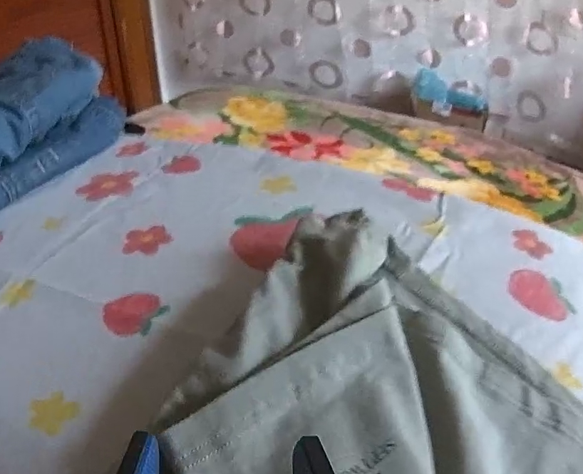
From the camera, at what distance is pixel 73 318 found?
0.219 meters

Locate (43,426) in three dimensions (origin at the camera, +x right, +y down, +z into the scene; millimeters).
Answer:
(-111, 82, 160)

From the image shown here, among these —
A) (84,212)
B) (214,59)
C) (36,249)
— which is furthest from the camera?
(214,59)

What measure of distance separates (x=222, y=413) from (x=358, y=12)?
196.6 cm

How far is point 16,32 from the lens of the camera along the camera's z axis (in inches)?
32.80

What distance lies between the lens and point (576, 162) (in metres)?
1.643

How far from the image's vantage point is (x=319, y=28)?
6.079 ft

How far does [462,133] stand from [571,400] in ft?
3.994

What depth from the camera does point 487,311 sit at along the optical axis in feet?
0.787

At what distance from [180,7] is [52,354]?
220.5 centimetres

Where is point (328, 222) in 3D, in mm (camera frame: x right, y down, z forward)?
(22, -9, 255)

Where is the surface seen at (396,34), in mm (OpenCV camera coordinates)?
(481, -906, 1763)

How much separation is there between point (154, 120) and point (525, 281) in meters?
1.097

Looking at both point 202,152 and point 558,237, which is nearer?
point 558,237

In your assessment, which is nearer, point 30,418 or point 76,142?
point 30,418

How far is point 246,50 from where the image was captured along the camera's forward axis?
2.019 meters

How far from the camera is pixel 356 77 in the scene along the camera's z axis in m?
1.929

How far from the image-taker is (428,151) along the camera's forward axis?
113.3 centimetres

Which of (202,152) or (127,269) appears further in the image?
(202,152)

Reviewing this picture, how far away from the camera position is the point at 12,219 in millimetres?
312

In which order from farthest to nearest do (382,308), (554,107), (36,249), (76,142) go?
1. (554,107)
2. (76,142)
3. (36,249)
4. (382,308)

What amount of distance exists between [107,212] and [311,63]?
1.848 meters

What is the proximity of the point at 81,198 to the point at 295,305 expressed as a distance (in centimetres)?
22.6
